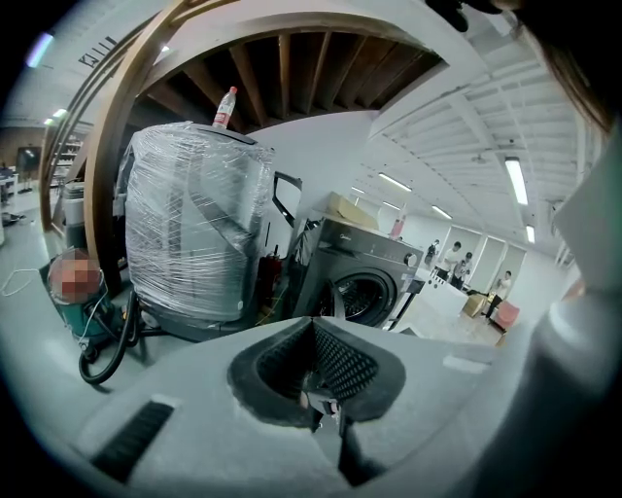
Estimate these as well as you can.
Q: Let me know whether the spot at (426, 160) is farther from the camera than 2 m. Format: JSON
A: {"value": true}
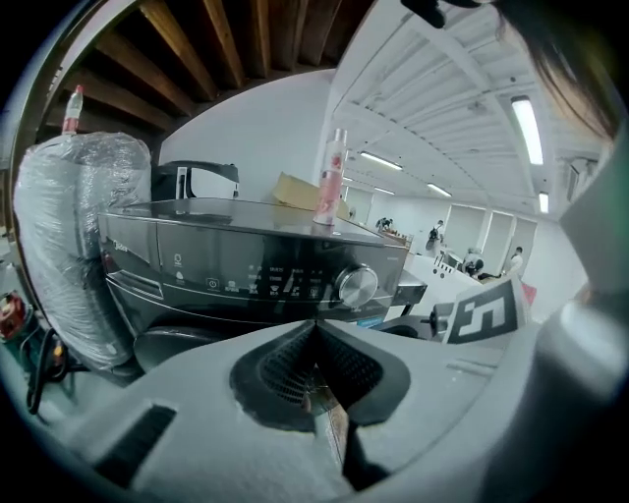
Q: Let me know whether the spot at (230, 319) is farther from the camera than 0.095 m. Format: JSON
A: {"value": true}
